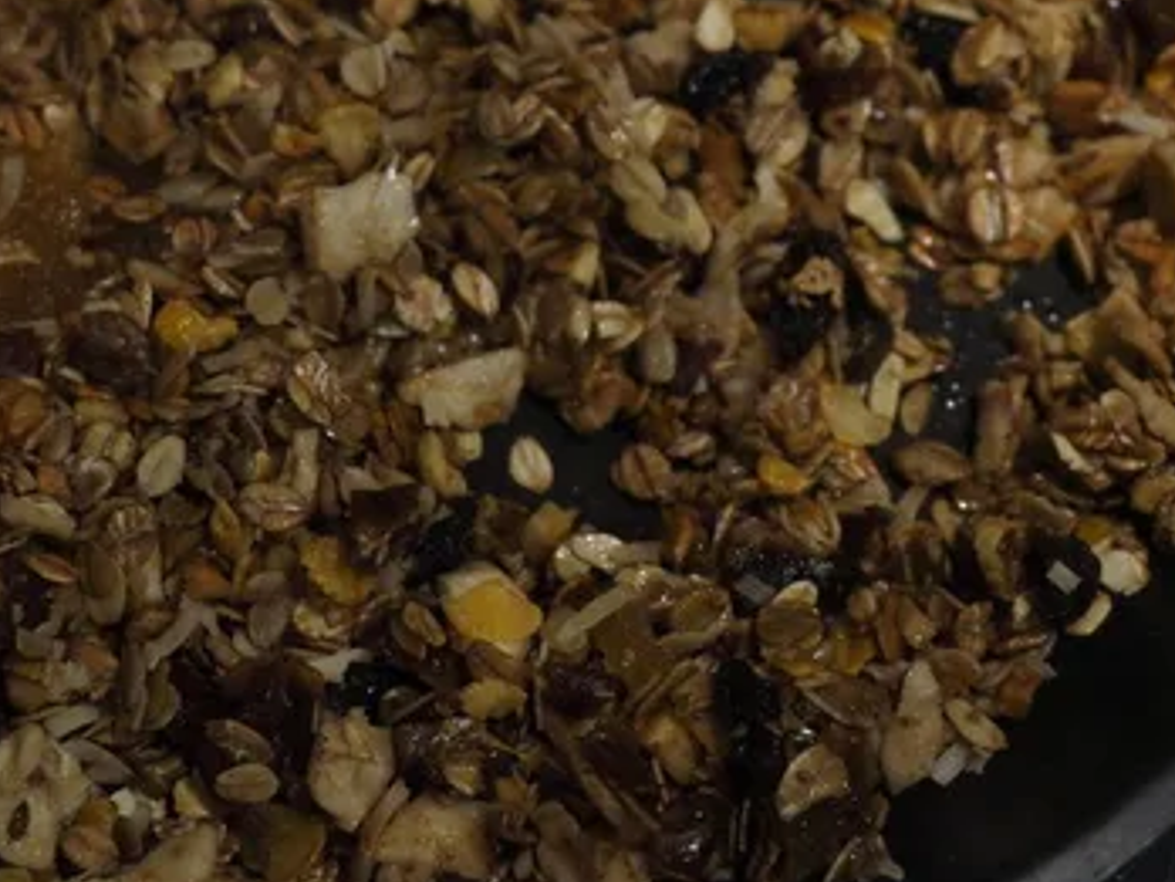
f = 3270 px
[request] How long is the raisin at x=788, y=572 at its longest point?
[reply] 1.5 cm
